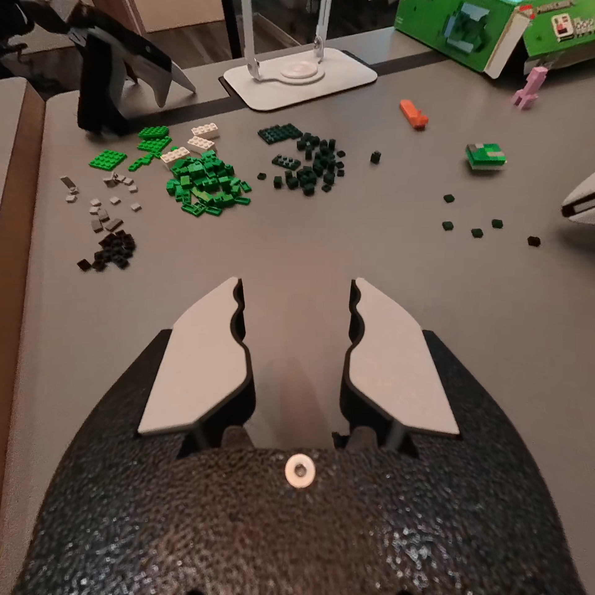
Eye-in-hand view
- Need to know how much deeper the point at (277, 104) is than the point at (279, 282).
- 6 inches
- Checking: how far is the point at (112, 29) from my camera right now?
- 12 inches
- how far away is the point at (382, 287) from the camera in this shot
- 8 inches
- What distance is the point at (21, 370) from the camera at?
- 7 inches
